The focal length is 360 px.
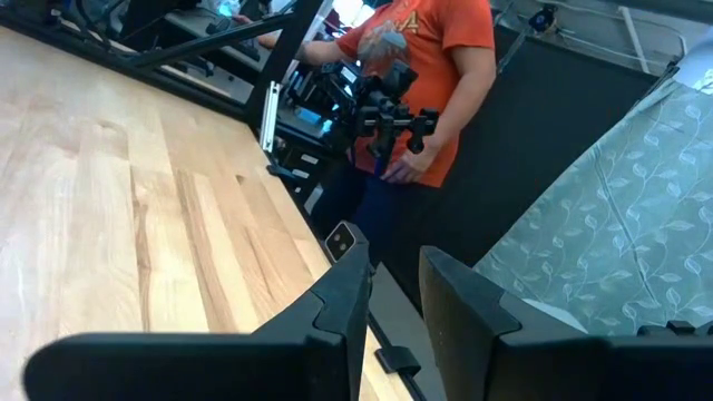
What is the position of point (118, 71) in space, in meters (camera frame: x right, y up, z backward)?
(-0.400, 0.219, -0.592)

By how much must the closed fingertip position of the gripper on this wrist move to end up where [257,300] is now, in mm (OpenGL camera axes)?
(-109, -75, -239)

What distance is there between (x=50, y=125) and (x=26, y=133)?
0.03 metres

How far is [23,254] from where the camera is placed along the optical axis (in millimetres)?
250

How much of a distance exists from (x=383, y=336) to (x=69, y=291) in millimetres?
287

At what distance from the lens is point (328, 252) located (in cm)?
50.6

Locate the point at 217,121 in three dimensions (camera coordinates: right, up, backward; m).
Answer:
(-0.263, 0.151, -0.667)

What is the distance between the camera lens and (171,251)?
33.3 centimetres

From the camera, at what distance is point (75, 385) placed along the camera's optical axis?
0.04 m

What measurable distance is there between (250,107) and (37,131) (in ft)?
1.36

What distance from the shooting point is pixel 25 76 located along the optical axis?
1.385 feet

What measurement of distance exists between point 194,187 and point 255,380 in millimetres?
451

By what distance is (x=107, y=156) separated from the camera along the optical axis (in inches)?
15.34

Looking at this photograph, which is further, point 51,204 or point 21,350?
point 51,204

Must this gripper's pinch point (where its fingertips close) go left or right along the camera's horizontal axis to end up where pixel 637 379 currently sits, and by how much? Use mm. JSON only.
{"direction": "right", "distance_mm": 18}

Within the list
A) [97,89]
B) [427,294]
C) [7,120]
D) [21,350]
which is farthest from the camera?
[97,89]

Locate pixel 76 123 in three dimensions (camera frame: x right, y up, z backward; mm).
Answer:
(-321, 91, -404)

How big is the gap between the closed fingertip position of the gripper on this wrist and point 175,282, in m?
0.26

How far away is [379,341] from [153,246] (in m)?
0.25

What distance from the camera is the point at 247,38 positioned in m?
0.64

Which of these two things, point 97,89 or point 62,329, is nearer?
point 62,329

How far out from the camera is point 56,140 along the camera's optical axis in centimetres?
36.3

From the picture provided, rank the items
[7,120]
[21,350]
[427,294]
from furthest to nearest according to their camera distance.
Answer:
[7,120] → [21,350] → [427,294]

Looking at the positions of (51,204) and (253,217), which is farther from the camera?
(253,217)

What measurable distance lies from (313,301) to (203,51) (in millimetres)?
681

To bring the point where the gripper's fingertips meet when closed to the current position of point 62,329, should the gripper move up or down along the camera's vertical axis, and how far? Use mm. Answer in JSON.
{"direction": "down", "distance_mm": 60}

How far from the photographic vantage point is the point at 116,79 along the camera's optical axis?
1.833 feet
